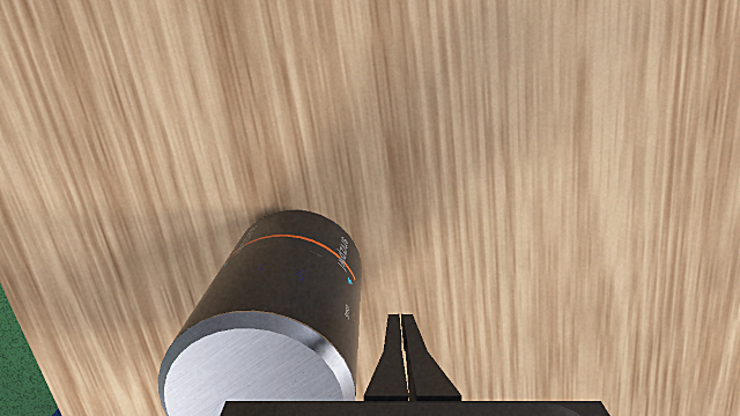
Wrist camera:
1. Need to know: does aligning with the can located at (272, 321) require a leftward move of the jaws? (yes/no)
yes
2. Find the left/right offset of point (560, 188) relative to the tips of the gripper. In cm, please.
right 9
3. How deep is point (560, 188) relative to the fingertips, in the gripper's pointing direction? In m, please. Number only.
0.10
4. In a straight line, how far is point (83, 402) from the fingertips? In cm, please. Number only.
26
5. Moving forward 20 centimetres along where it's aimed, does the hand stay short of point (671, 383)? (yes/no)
no
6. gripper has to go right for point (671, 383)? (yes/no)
yes
